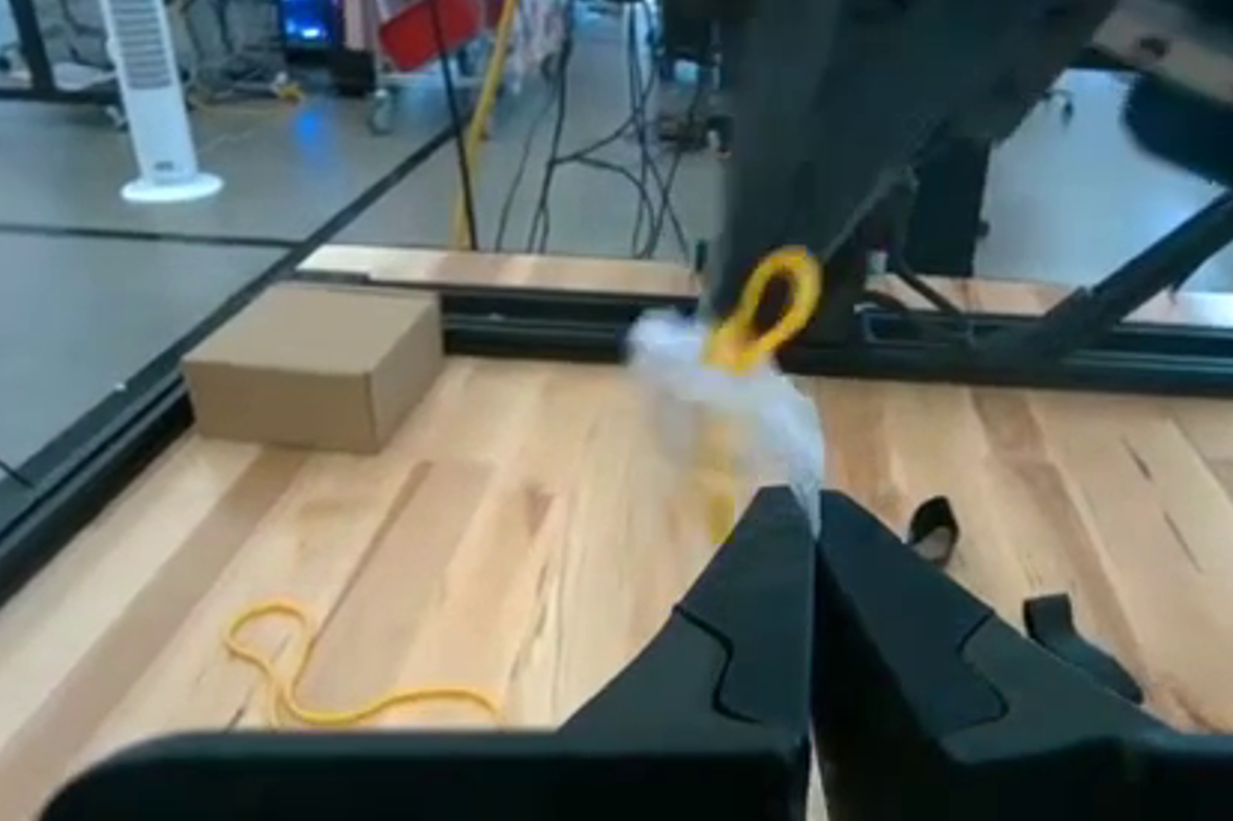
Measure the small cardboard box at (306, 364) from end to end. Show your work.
Actual size ≈ 13.0 cm
Endpoints: (190, 352), (433, 378)
Apparent size = √((433 - 190)² + (378 - 352)²) = 244 px
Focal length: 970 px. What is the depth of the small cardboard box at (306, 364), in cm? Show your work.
Distance from the camera = focal length × actual size / apparent size = 970 × 13.0 / 244 = 51.7 cm
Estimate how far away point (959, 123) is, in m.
0.170
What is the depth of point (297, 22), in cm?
409.6
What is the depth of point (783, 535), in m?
0.091
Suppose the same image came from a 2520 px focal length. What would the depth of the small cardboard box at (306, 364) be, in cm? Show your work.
Distance from the camera = focal length × actual size / apparent size = 2520 × 13.0 / 244 = 134.3 cm
